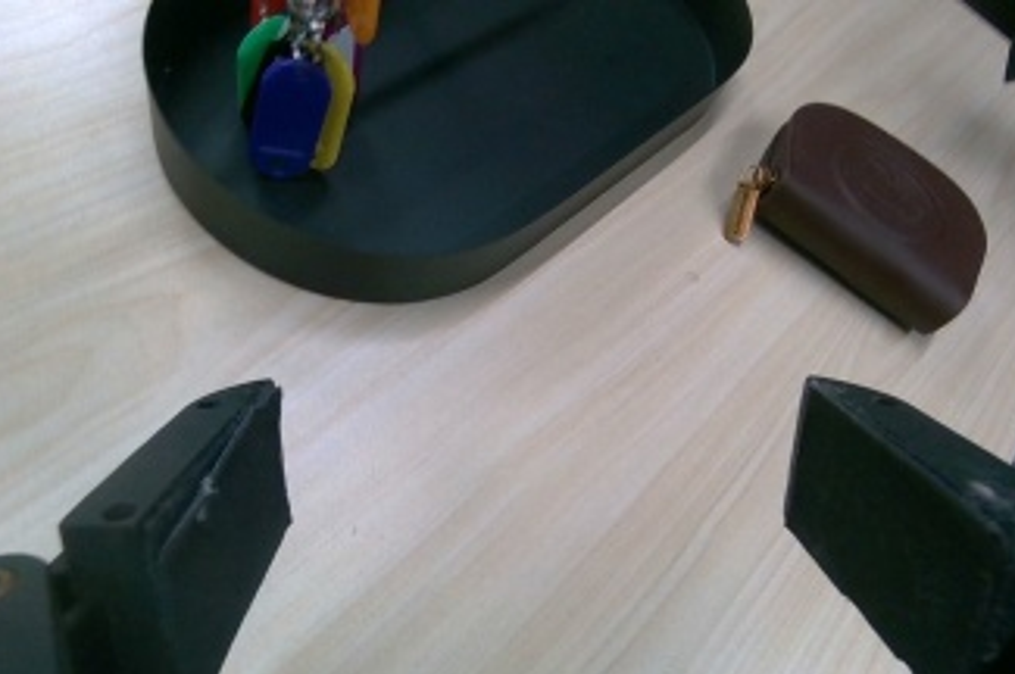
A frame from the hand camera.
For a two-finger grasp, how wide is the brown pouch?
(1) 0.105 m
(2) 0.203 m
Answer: 1
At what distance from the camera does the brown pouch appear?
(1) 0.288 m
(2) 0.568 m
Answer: 1
